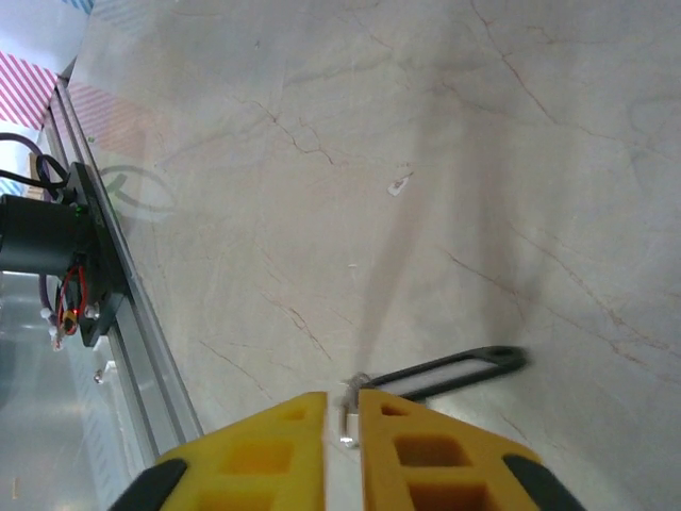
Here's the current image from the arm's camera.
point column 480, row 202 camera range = 13cm
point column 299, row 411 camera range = 8cm
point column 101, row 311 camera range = 31cm
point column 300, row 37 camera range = 21cm
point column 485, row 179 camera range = 13cm
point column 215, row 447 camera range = 7cm
